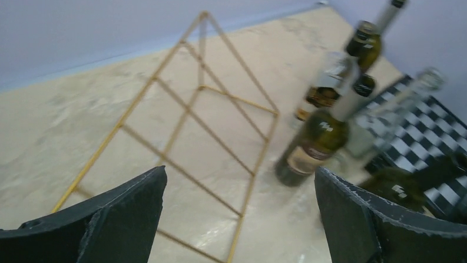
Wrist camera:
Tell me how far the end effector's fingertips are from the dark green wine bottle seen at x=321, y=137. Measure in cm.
24.9
